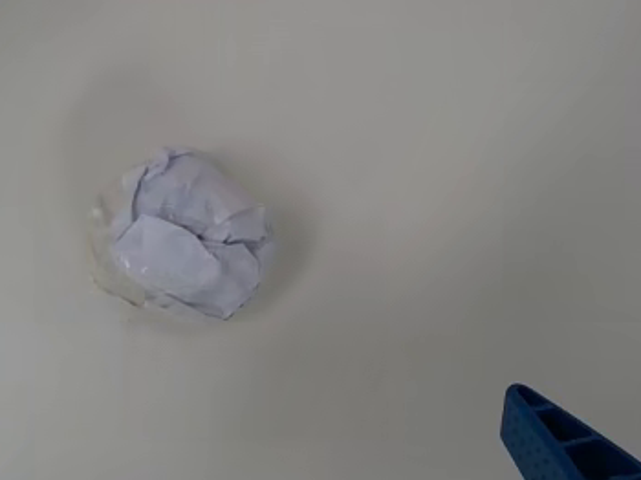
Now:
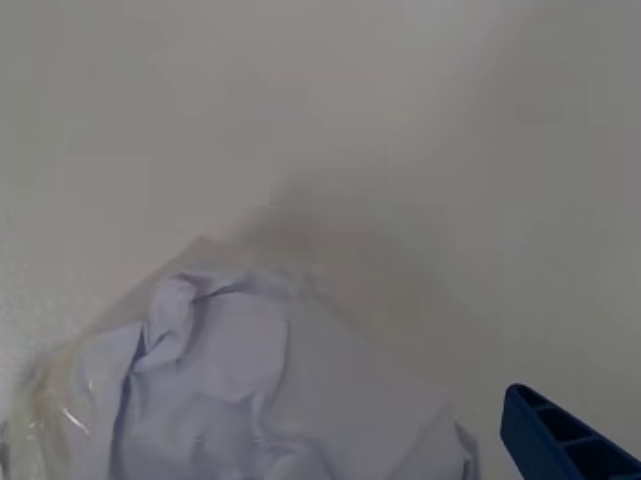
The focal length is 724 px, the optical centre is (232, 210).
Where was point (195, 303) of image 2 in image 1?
[168, 157]
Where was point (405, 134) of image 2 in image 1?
[280, 125]
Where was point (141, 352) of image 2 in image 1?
[146, 172]
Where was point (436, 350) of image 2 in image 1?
[283, 230]
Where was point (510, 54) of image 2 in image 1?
[337, 92]
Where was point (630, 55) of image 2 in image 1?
[397, 100]
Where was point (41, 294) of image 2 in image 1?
[92, 181]
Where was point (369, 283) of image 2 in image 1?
[253, 194]
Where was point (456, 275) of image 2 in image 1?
[297, 196]
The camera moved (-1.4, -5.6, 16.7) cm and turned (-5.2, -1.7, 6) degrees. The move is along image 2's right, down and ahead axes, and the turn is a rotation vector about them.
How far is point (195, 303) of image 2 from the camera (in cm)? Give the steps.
Same point in image 1: (168, 157)
Lens distortion: small
Corrected for the turn = (168, 157) rotated by (5.2, 1.7, -6) degrees = (180, 97)
Shift in y = 97 − 303 = -206 px
Pixels from centre = 97 − 210 = -113 px
Depth = (focal length × move down − pixels from centre × move ahead) / shift = (724 × (-5.6) − (-113) × 16.7) / (-206) = (-4054.4 − (-1887.1)) / (-206) = -2167.3 / (-206) = 10.5 cm
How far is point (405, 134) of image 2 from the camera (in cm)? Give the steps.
Same point in image 1: (280, 125)
Lens distortion: small
Corrected for the turn = (280, 125) rotated by (5.2, 1.7, -6) degrees = (290, 52)
Shift in x = 290 − 405 = -115 px
Pixels from centre = 290 − 232 = 58 px
Depth = (focal length × move right − pixels from centre × move ahead) / shift = (724 × (-1.4) − 58 × 16.7) / (-115) = (-1013.6 − 968.6) / (-115) = -1982.2 / (-115) = 17.2 cm
